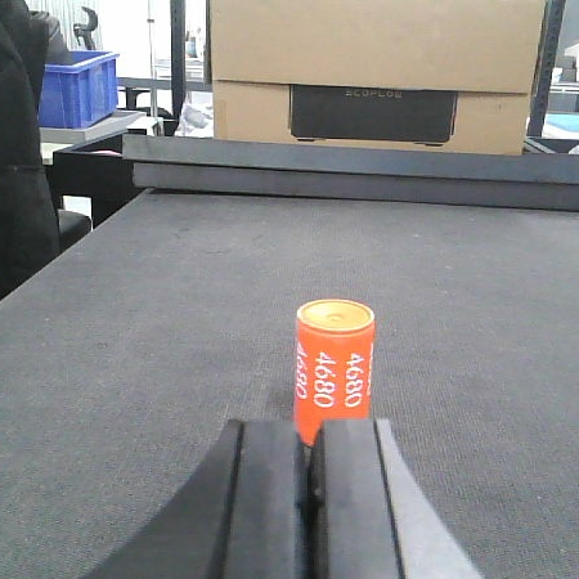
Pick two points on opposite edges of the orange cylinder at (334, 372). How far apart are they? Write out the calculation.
True span ≈ 4.3 cm
Edges: (296, 371), (370, 373)
Span in the image = √((370 - 296)² + (373 - 371)²) = 74 px
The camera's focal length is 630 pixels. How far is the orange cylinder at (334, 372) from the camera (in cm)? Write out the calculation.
Depth = focal length · true span / span in the image = 630 · 4.3 / 74 = 36.6 cm
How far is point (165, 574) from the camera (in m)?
0.070
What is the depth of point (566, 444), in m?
0.391
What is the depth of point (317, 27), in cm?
86.9
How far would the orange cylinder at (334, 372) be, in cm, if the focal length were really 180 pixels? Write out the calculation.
Depth = focal length · true span / span in the image = 180 · 4.3 / 74 = 10.5 cm
